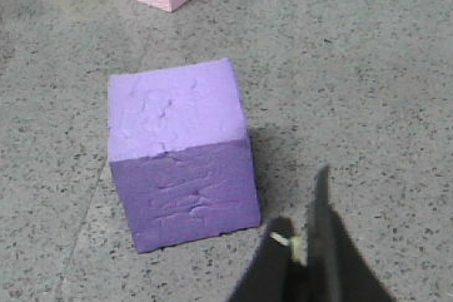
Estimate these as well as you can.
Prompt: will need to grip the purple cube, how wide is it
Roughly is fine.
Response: 0.06 m.

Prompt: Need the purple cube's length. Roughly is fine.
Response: 0.08 m.

